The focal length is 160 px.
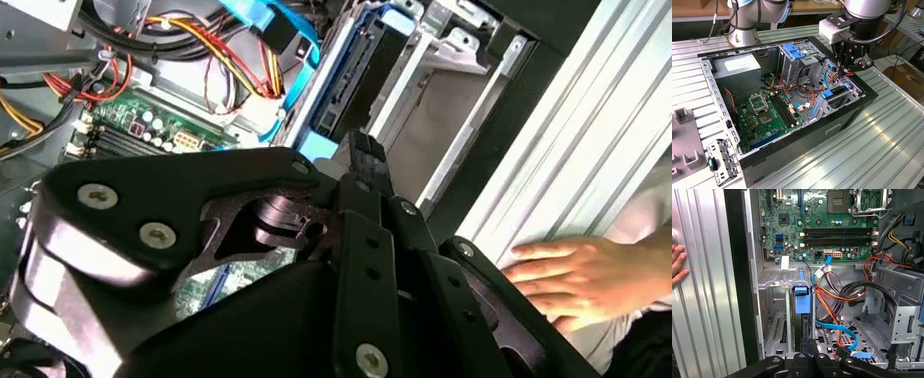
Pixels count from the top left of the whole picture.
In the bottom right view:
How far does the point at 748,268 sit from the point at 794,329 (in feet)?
0.370

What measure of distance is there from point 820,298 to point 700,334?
0.342 meters

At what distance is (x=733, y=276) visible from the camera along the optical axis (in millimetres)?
375

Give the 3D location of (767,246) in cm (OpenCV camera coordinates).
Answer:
(-6.6, -8.4, 33.5)

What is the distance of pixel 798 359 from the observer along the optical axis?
4.26 inches

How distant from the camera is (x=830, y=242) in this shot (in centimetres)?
33.0

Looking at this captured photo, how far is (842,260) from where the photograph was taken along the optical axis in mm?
346

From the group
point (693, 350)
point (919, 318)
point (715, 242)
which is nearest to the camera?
point (919, 318)

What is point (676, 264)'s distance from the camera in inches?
13.44

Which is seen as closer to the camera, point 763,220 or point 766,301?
point 763,220

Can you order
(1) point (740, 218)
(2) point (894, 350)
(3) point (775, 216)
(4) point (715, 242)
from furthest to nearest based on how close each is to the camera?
1. (4) point (715, 242)
2. (3) point (775, 216)
3. (2) point (894, 350)
4. (1) point (740, 218)

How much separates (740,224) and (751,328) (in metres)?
0.133

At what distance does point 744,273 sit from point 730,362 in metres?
0.367

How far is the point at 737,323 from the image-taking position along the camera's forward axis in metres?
0.409

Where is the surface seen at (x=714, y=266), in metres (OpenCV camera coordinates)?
(-0.199, -0.045, 0.368)

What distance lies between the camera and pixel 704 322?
0.408m

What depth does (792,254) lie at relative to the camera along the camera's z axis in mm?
341

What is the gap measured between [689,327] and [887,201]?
0.544 meters

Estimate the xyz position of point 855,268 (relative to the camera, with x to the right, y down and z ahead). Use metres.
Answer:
(0.131, -0.040, 0.355)

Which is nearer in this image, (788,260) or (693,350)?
(788,260)

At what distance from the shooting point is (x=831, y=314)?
12.31 inches

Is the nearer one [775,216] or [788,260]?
[788,260]

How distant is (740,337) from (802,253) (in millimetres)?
281
